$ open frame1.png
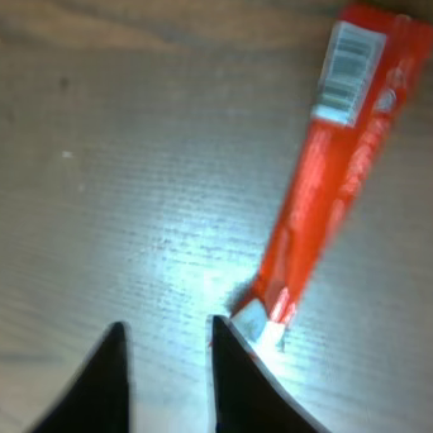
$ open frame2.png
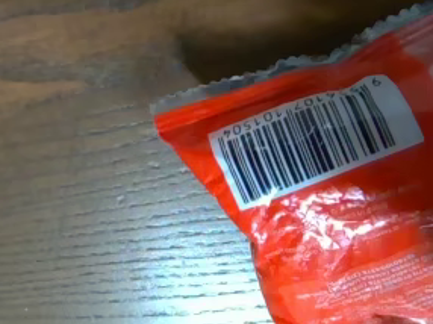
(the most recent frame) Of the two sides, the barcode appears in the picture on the right.
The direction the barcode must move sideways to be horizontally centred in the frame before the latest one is left.
